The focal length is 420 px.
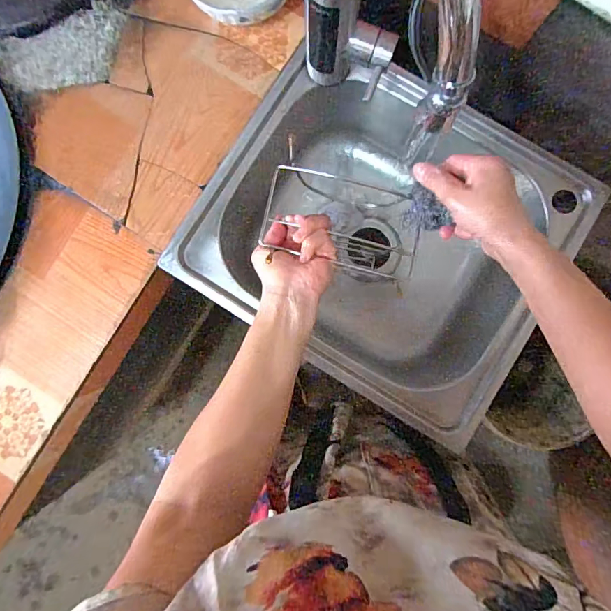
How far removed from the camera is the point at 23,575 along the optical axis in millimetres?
1330

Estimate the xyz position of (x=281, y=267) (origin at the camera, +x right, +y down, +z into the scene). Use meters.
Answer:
(-0.024, -0.041, 0.426)

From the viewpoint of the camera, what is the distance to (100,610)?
0.24m

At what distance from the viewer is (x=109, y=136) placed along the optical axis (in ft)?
1.76

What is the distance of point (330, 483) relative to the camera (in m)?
0.44

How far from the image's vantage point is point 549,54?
18.63 inches

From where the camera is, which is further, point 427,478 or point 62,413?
point 62,413

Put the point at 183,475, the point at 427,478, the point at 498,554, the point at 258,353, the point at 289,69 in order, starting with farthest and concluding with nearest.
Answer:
the point at 289,69 → the point at 427,478 → the point at 258,353 → the point at 183,475 → the point at 498,554

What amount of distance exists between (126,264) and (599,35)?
62.2 cm

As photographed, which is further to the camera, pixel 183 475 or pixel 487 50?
pixel 487 50

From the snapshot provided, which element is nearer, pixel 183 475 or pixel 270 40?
pixel 183 475

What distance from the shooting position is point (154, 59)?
530 millimetres

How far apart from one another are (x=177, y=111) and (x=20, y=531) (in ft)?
4.46

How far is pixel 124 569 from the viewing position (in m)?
0.30

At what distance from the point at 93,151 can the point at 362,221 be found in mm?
407

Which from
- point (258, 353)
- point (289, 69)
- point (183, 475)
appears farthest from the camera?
point (289, 69)

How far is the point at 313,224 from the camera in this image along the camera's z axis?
44.2 cm

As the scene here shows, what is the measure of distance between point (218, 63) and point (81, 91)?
18.4 centimetres

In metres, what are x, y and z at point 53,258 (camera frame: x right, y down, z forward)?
(-0.330, -0.065, 0.551)

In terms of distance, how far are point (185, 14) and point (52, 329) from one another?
1.474ft

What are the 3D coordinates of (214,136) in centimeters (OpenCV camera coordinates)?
(-11.9, -22.4, 53.4)

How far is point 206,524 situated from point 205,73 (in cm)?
51.2

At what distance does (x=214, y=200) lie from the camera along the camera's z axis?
526 millimetres
